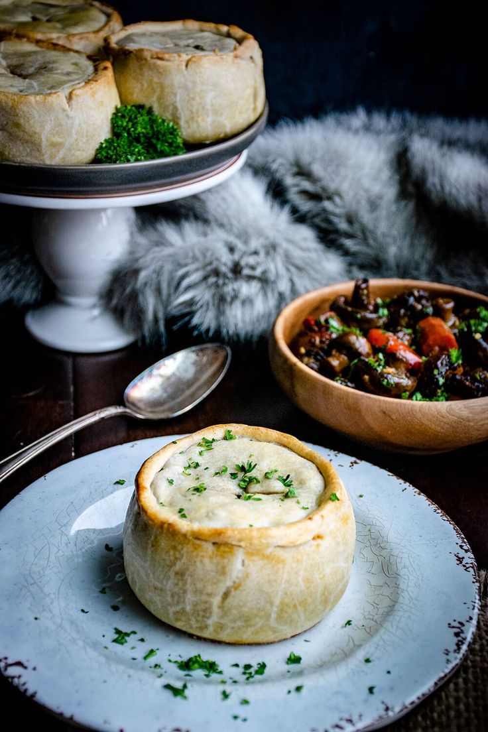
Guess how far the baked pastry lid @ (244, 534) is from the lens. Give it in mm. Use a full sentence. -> In camera coordinates, the baked pastry lid @ (244, 534) has a depth of 477 mm.
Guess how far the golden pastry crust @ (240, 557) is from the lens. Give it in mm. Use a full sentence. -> In camera coordinates, the golden pastry crust @ (240, 557) has a depth of 477 mm.
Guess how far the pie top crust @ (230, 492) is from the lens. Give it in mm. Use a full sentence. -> In camera coordinates, the pie top crust @ (230, 492) has a depth of 508 mm.
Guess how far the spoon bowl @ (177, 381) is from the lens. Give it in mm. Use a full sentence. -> In camera coordinates, the spoon bowl @ (177, 381) has a depth of 708 mm.
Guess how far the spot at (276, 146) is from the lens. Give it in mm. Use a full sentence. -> In camera coordinates, the spot at (276, 146) has a depth of 890 mm.
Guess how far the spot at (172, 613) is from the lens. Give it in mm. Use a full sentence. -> In camera coordinates, the spot at (172, 613) has a depth of 487 mm.
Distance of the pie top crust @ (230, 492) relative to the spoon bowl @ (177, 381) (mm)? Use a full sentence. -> The spoon bowl @ (177, 381) and the pie top crust @ (230, 492) are 208 mm apart.
